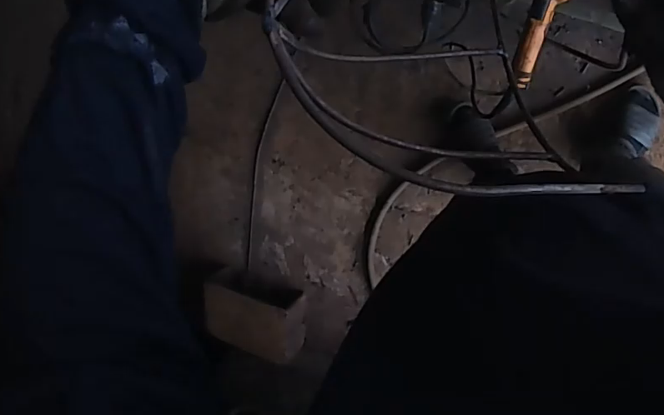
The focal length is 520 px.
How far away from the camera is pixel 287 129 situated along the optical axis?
145.0cm

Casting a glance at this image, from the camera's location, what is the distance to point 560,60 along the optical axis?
3.532 ft

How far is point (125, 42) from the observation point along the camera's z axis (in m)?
0.216

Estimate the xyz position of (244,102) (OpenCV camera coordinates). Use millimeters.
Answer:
(-271, -304, 1499)

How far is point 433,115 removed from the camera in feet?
4.054

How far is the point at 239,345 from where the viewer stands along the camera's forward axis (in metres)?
1.499

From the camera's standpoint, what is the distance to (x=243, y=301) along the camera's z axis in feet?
5.057

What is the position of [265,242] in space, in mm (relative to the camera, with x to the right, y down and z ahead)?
(-214, 109, 1618)

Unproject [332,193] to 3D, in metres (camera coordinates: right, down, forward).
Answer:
(0.001, -0.039, 1.459)

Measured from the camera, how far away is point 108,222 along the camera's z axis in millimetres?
228

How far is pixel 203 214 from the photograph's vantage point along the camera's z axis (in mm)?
1727

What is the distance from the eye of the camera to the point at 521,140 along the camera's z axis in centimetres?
118.7
